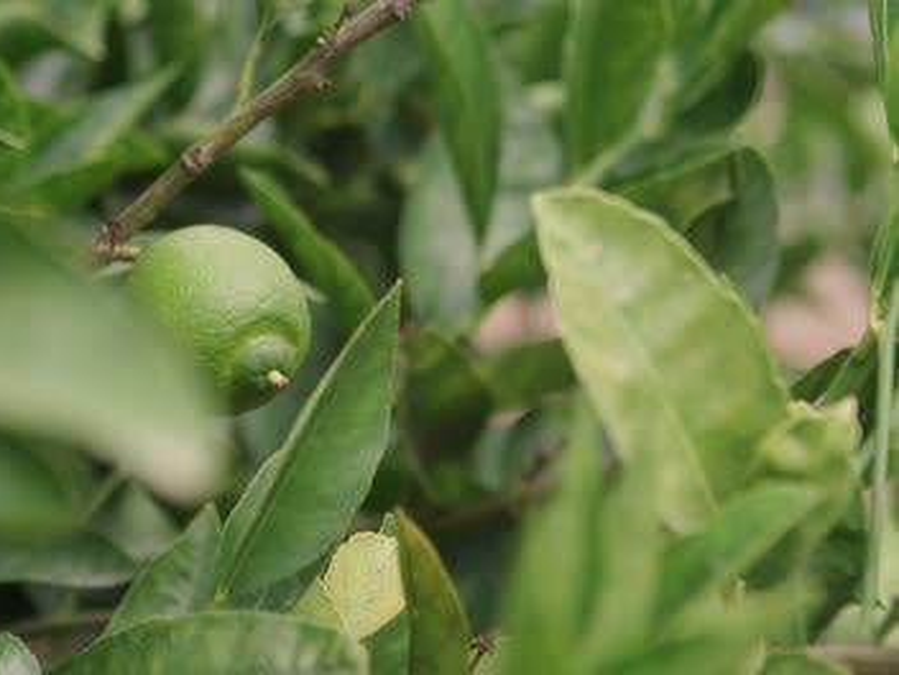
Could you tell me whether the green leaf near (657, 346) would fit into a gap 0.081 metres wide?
yes
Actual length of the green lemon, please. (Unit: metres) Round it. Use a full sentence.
The length of the green lemon is about 0.05 metres.
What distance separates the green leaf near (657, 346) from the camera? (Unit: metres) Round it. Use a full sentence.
The range from the camera to the green leaf near (657, 346) is 0.66 metres.
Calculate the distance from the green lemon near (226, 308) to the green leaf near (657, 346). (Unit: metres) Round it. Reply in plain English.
Straight-line distance, the green lemon near (226, 308) to the green leaf near (657, 346): 0.12 metres.
